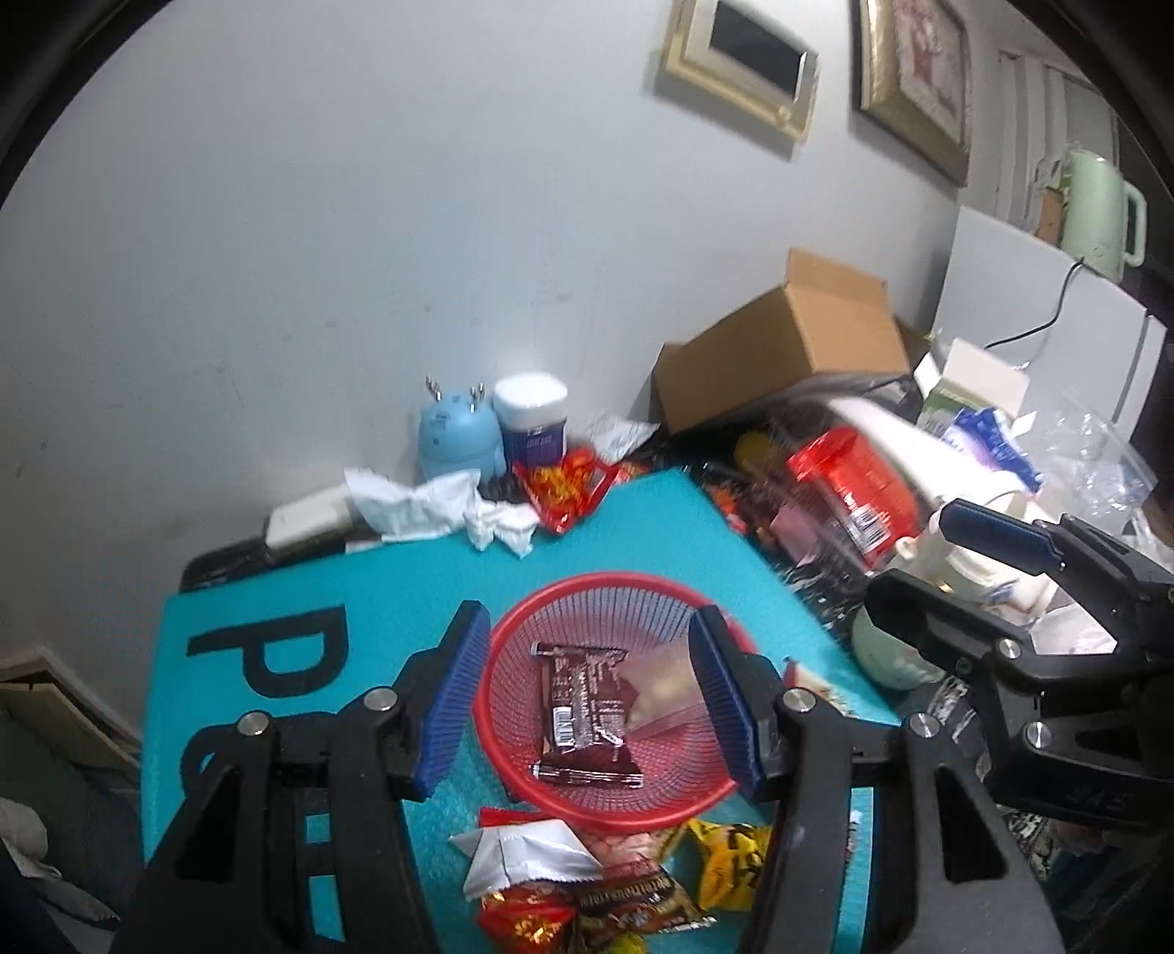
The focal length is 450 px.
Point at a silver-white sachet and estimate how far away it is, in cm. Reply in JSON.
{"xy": [524, 855], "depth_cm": 16.4}
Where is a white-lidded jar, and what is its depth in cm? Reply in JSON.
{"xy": [531, 421], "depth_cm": 43.5}
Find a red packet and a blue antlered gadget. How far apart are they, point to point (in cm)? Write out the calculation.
Red packet: pixel (854, 484), depth ≈ 38.4 cm
Blue antlered gadget: pixel (458, 437), depth ≈ 39.8 cm
Offset across the image ≈ 38.1 cm
Depth offset = 39.8 - 38.4 = 1.4 cm
Total distance = sqrt(offset across the image^2 + depth offset^2) = sqrt(38.1^2 + 1.4^2) = 38.1 cm
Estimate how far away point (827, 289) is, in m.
0.37
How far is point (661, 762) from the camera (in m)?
0.26
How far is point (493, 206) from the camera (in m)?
0.35
